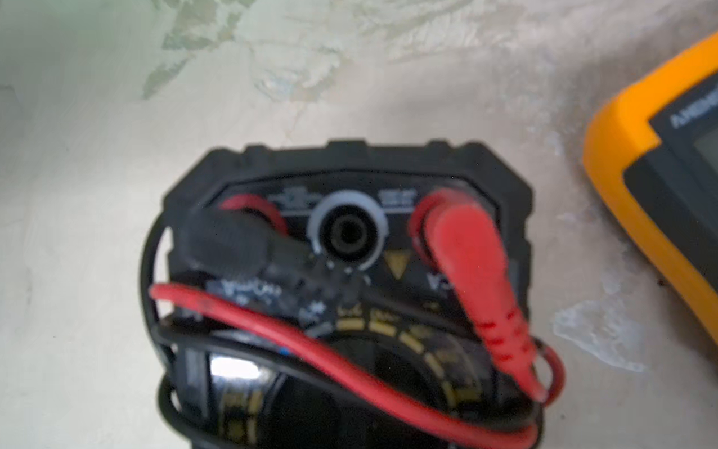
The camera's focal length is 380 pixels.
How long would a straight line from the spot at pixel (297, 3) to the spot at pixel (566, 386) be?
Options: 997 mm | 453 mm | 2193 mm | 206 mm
206 mm
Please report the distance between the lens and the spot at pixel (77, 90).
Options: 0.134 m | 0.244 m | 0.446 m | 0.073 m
0.244 m
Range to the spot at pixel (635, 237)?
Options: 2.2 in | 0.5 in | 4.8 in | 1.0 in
4.8 in
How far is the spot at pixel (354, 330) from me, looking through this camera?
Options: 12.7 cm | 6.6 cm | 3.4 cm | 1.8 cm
6.6 cm
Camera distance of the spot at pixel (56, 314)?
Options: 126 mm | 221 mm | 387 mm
221 mm
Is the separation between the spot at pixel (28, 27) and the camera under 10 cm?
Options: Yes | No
No
